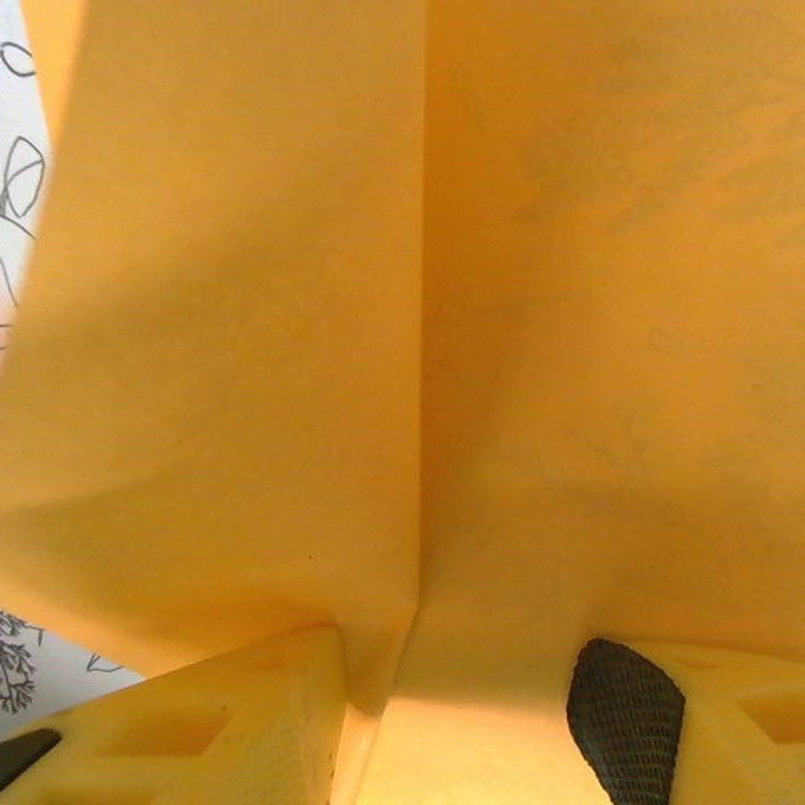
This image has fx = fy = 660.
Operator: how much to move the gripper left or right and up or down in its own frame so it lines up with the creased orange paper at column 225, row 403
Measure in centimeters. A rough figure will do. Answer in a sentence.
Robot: To line the gripper up with the creased orange paper at column 225, row 403 in its own frame, it should move 4 centimeters left and 3 centimeters up.
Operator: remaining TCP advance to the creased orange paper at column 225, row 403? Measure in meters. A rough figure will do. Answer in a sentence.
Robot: Counting only the direction the gripper points, the creased orange paper at column 225, row 403 is ahead of the jaw tips by 0.01 meters.
